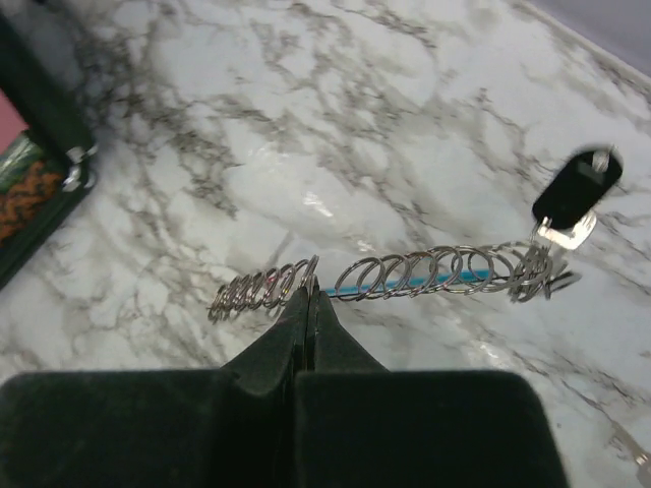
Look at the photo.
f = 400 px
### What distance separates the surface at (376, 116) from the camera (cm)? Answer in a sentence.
The image puts the surface at (376, 116) at a depth of 38.1 cm.

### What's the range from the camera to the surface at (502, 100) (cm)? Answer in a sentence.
The distance from the camera to the surface at (502, 100) is 35.4 cm.

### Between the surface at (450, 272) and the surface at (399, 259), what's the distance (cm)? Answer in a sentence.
The distance separating the surface at (450, 272) and the surface at (399, 259) is roughly 4.5 cm.

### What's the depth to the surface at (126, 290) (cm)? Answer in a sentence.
From the lens, the surface at (126, 290) is about 42.3 cm away.

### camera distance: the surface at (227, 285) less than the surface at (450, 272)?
no

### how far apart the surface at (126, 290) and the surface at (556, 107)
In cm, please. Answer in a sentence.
The segment joining the surface at (126, 290) and the surface at (556, 107) has a length of 45.3 cm.

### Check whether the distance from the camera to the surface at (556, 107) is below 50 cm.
yes

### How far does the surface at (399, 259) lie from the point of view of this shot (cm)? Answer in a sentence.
The surface at (399, 259) appears at a camera distance of 35.5 cm.

